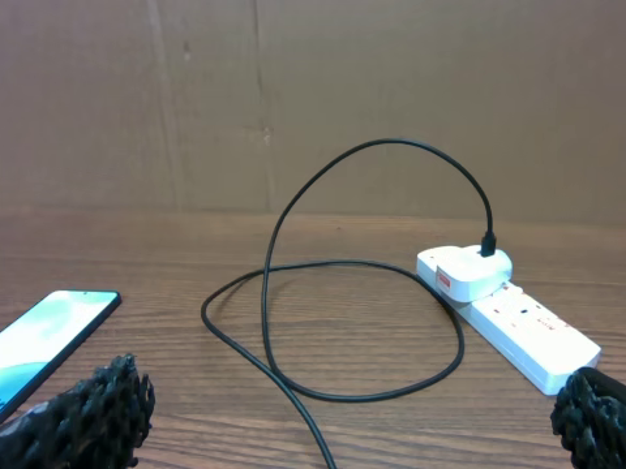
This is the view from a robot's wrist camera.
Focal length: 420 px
Where does the phone seen at (29, 345) sit, left or right, with respect to the gripper?
=> left
Forward distance along the gripper's axis, fingertips to the charger seen at (475, 271)? Give it in centimetres.
=> 26.7 centimeters
Depth estimate for the socket seen at (524, 332), please. Give it in centimetres.
=> 35.4 centimeters
What lateral offset do the fingertips have to make up to be aligned with the charger seen at (475, 271)? Give it in centimetres.
=> right 10.0 centimeters
What side-to-side motion aligns the claw with the socket seen at (524, 332)? Give it in centimetres.
=> right 13.4 centimeters
I'd like the distance from the camera to the phone seen at (29, 345). Give it in centimetres.
=> 36.0 centimeters
